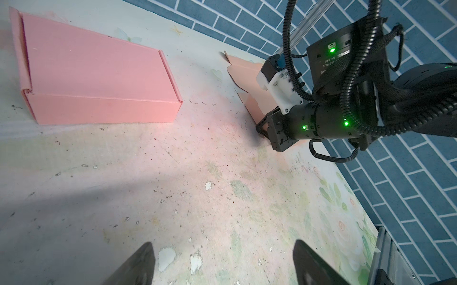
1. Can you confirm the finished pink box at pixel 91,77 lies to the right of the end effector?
no
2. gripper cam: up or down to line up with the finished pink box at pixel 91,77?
up
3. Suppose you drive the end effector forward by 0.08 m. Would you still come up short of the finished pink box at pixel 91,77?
yes
